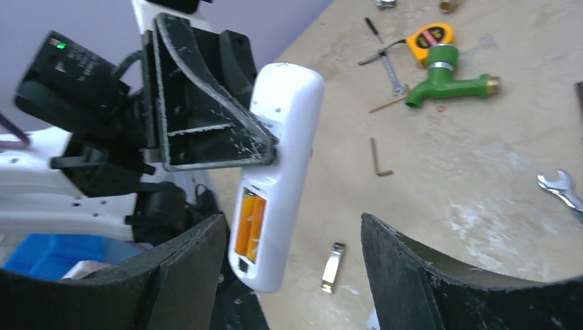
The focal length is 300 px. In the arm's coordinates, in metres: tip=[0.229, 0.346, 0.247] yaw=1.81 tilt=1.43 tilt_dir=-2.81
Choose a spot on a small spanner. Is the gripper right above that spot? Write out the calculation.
Small spanner: pixel (562, 187)
Spot straight below the gripper: (415, 296)
Gap right in the picture ≈ 0.153 m
Gap up in the picture ≈ 0.077 m
Picture right, in the arm's axes = (cos(yaw), sin(yaw)) = (cos(1.81), sin(1.81)) = (-0.237, 0.972)
Picture up, in the arm's axes = (-sin(yaw), cos(yaw)) = (-0.972, -0.237)
Move = gap right × picture right + gap up × picture up = 0.153 × (-0.237, 0.972) + 0.077 × (-0.972, -0.237) = (-0.111, 0.130) m
Target = tip + move = (0.229, 0.346) + (-0.111, 0.130) = (0.118, 0.476) m
Length of the move = √((-0.111)² + 0.130²) = 0.171 m
Lined up (within 0.02 m)? 0.171 ≥ 0.02, so no
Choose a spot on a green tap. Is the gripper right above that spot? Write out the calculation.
Green tap: pixel (440, 87)
Spot straight below the gripper: (415, 296)
Gap right in the picture ≈ 0.089 m
Gap up in the picture ≈ 0.230 m
Picture right, in the arm's axes = (cos(yaw), sin(yaw)) = (cos(1.81), sin(1.81)) = (-0.237, 0.972)
Picture up, in the arm's axes = (-sin(yaw), cos(yaw)) = (-0.972, -0.237)
Move = gap right × picture right + gap up × picture up = 0.089 × (-0.237, 0.972) + 0.230 × (-0.972, -0.237) = (-0.245, 0.032) m
Target = tip + move = (0.229, 0.346) + (-0.245, 0.032) = (-0.016, 0.378) m
Length of the move = √((-0.245)² + 0.032²) = 0.247 m
Lined up (within 0.02 m)? 0.247 ≥ 0.02, so no
